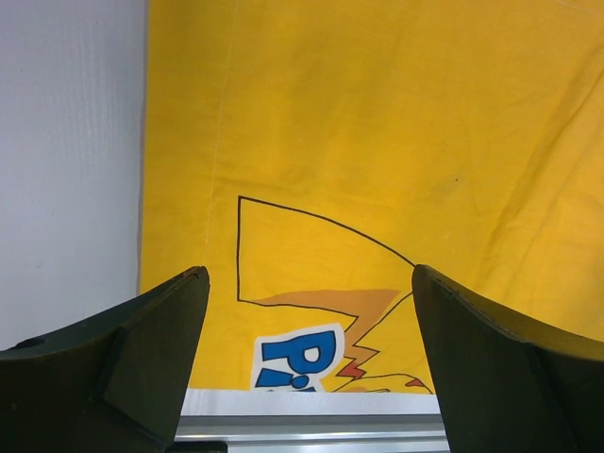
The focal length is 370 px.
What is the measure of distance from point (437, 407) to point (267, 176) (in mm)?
333

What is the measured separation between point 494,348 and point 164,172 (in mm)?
207

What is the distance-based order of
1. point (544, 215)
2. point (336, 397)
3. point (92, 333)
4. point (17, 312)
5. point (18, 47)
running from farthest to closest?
1. point (336, 397)
2. point (544, 215)
3. point (17, 312)
4. point (18, 47)
5. point (92, 333)

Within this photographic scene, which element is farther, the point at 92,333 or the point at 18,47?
the point at 18,47

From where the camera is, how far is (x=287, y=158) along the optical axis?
23.8 cm

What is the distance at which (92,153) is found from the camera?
0.716 ft

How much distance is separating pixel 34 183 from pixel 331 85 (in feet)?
0.623

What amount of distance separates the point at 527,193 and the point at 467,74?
11.1 centimetres

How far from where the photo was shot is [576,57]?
0.235 m

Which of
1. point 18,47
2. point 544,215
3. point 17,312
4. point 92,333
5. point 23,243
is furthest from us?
point 544,215

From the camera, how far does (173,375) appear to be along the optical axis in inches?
4.40

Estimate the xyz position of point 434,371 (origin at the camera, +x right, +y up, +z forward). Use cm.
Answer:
(4.3, -4.8, 12.2)

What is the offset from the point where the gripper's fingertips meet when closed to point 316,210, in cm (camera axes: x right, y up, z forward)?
(0.6, 3.1, 11.1)

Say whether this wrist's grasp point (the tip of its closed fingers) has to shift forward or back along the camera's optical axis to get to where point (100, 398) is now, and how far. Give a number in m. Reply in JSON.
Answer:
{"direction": "back", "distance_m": 0.075}

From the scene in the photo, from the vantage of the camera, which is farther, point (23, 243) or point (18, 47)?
point (23, 243)

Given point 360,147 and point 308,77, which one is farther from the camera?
point 360,147

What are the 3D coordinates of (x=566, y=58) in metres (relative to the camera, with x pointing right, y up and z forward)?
(0.167, 0.109, 0.235)

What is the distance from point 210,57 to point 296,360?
25.3cm

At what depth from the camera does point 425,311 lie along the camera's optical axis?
132 mm

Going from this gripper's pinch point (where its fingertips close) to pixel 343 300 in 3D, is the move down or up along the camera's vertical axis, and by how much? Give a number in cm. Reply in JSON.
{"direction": "down", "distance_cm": 4.1}

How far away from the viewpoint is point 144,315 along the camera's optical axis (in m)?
0.094

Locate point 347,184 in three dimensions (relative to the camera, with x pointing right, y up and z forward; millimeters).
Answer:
(28, 29, 254)

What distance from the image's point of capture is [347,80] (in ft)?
0.724

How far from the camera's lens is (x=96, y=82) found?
0.201m

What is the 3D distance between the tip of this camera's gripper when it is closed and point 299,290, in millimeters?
146

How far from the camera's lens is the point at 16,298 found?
0.845 feet

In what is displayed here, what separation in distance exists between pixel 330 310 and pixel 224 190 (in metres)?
0.136
